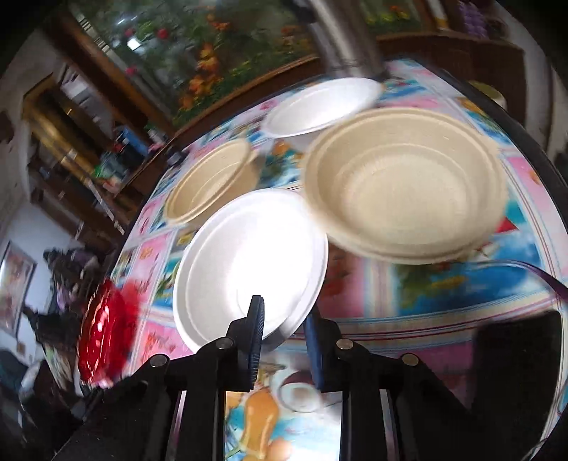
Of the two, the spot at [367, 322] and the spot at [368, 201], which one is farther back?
the spot at [368, 201]

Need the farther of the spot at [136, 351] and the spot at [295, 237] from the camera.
the spot at [136, 351]

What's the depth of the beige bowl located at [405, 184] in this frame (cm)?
around 16.4 centimetres

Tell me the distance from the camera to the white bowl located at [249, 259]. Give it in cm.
around 18.9 centimetres

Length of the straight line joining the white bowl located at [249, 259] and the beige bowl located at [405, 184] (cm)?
around 15.4 centimetres

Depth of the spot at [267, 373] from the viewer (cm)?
around 14.6 centimetres

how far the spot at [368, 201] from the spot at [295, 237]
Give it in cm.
around 7.7 centimetres

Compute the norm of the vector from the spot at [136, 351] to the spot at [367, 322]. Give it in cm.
around 30.9 centimetres

